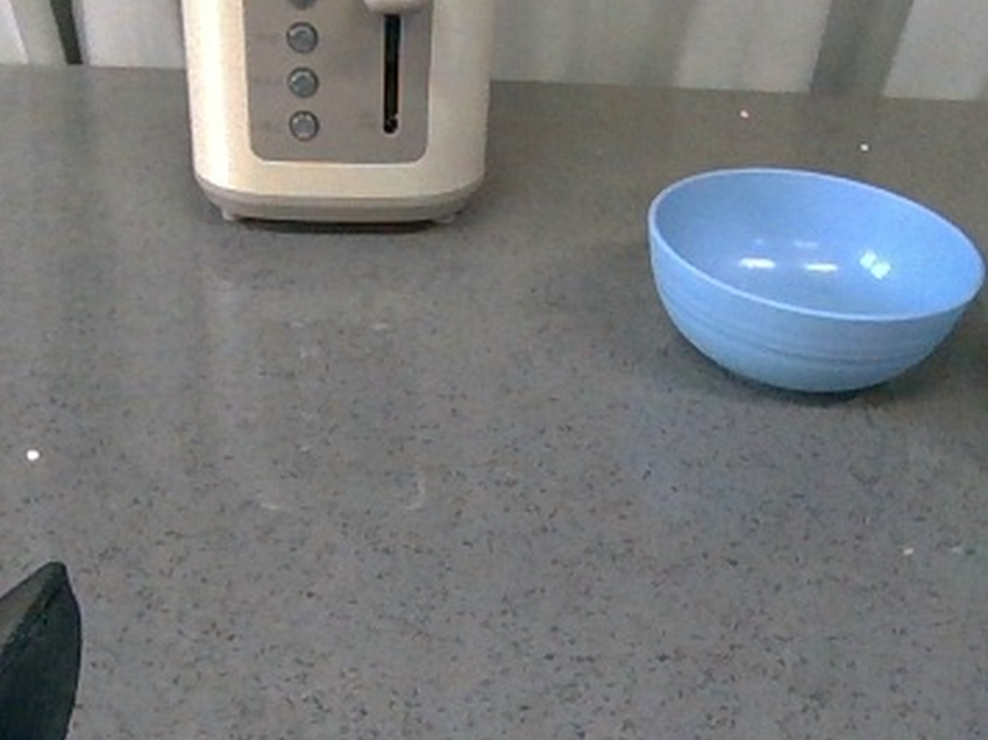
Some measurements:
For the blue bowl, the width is 5.3 in.
